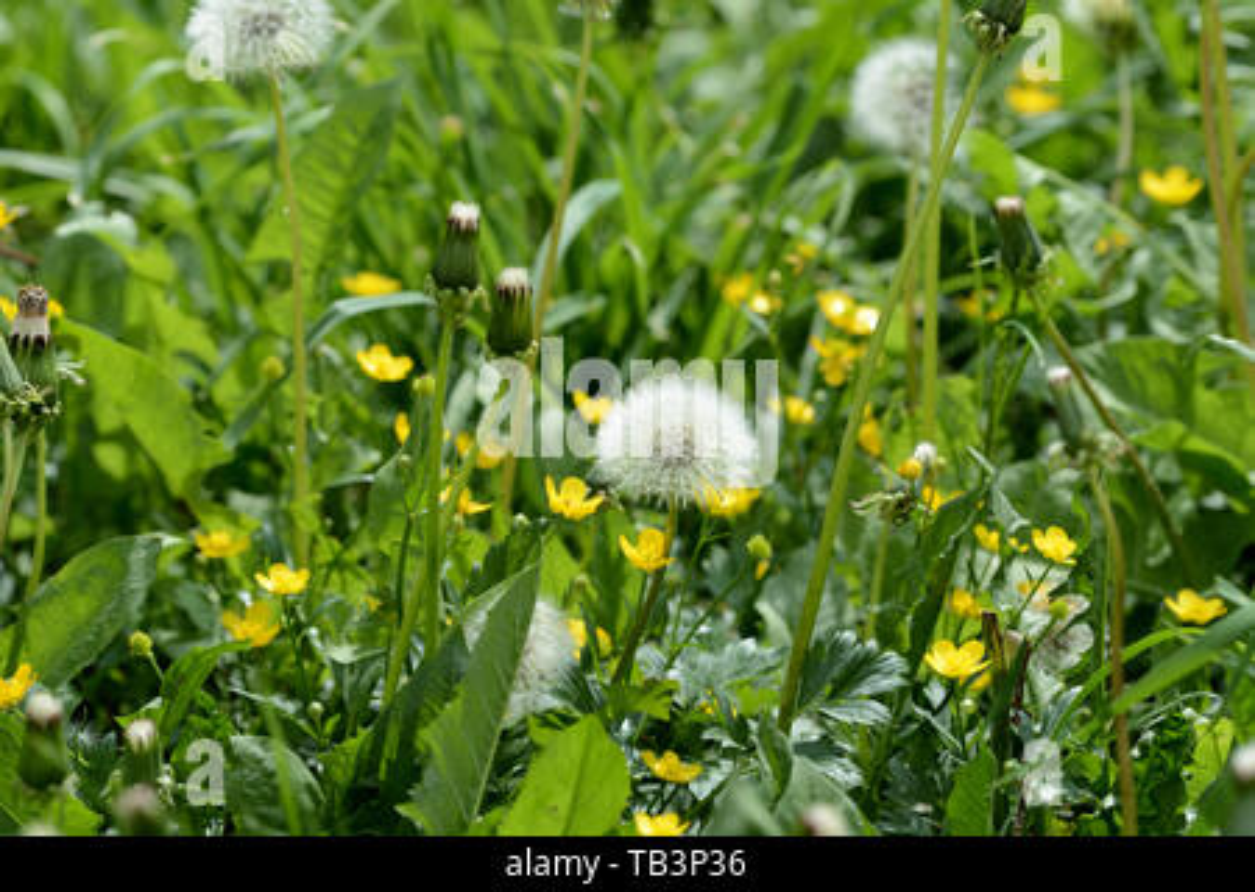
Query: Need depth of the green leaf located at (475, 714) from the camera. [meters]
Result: 0.603 metres
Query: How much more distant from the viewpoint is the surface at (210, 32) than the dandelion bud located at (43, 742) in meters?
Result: 0.176 metres
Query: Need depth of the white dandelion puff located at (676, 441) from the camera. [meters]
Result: 0.680 metres
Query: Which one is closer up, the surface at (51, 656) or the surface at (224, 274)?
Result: the surface at (51, 656)
